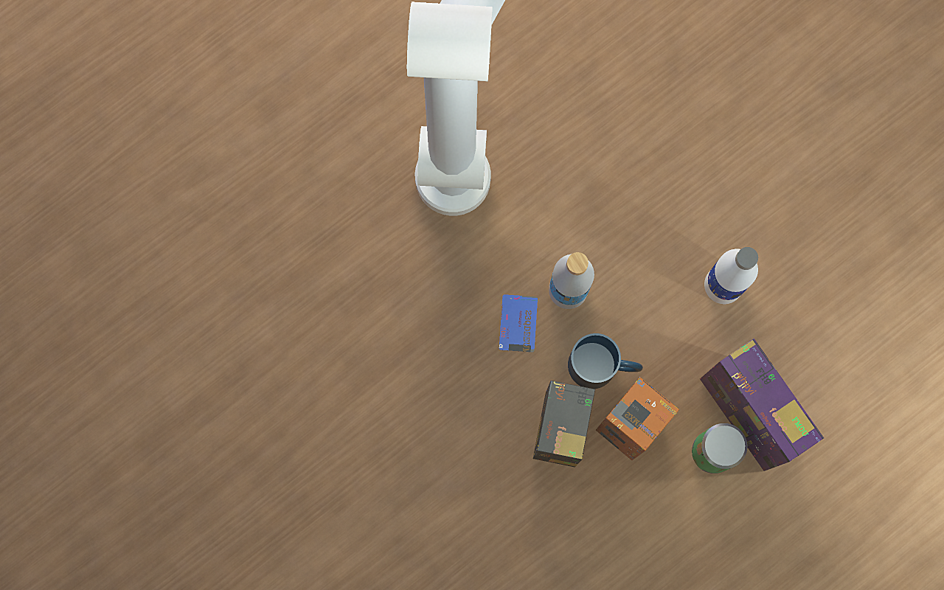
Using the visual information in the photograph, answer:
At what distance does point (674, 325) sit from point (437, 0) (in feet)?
2.079

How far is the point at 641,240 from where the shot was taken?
105.89 inches

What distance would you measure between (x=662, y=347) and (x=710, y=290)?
0.377ft

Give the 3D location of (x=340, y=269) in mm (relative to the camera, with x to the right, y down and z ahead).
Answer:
(-203, -39, 2681)

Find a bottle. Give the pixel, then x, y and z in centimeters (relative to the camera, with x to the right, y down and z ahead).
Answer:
(571, 280), at (14.2, -2.1, 250.2)

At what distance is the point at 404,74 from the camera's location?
8.961 feet

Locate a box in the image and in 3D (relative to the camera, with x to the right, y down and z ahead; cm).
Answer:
(761, 406), at (40.4, 15.6, 243.5)

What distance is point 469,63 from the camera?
2045 mm

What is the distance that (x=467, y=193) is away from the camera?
2665 millimetres

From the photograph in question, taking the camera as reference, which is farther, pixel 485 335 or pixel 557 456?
pixel 485 335

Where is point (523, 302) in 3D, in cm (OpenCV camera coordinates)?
(7.9, 1.1, 267.3)

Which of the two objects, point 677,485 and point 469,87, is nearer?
point 469,87

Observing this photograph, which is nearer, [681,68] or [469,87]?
[469,87]

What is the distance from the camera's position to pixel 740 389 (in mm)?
2438

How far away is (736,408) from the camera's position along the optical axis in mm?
2538

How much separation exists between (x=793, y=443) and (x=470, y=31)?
788 millimetres

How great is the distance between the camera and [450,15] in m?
2.043

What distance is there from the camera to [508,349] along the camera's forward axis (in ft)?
8.730

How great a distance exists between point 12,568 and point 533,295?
0.884 meters
